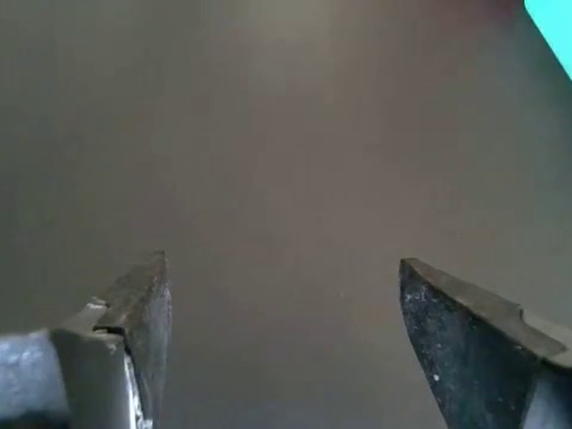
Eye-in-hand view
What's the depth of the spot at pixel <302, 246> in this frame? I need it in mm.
Seen from the camera, the spot at pixel <302, 246> lies at a depth of 193 millimeters.
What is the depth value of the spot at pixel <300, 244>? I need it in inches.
The spot at pixel <300, 244> is at a depth of 7.6 inches.
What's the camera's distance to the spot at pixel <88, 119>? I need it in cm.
From the viewpoint of this photo, the spot at pixel <88, 119> is 22.9 centimeters away.
